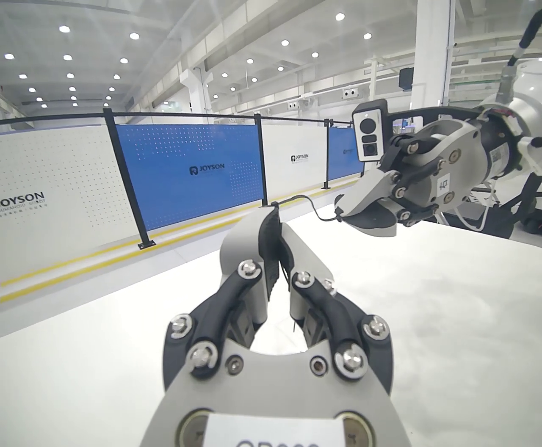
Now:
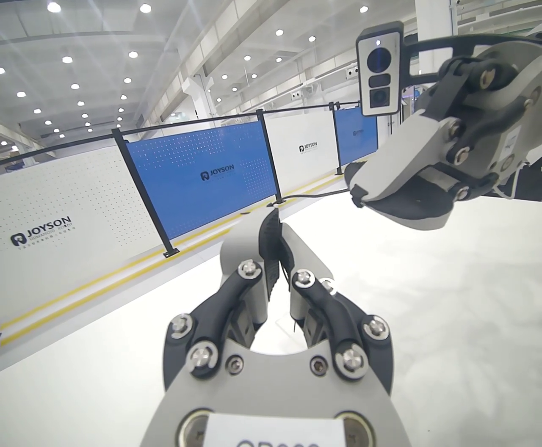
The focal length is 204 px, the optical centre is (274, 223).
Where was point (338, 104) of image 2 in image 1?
[332, 121]
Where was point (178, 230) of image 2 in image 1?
[157, 222]
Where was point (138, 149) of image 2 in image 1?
[128, 133]
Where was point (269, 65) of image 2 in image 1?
[270, 72]
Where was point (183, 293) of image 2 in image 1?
[174, 288]
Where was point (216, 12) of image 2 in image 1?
[226, 11]
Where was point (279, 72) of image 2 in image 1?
[279, 80]
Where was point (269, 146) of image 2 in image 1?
[262, 151]
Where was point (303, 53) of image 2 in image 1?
[305, 67]
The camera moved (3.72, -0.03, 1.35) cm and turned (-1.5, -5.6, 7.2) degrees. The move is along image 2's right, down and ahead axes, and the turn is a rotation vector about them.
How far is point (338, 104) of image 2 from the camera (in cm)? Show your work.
In image 1: (332, 121)
Lens distortion: small
With the camera's turn undone = (332, 121) rotated by (1.5, 5.6, -7.2) degrees = (341, 103)
Shift in x = 341 − 338 = 3 px, too small to triangulate
Estimated depth ≈ 322.1 cm
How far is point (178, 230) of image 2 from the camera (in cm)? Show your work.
In image 1: (157, 222)
Lens distortion: small
With the camera's turn undone = (157, 222) rotated by (1.5, 5.6, -7.2) degrees = (183, 230)
Shift in x = 183 − 178 = 5 px, too small to triangulate
Estimated depth ≈ 201.1 cm
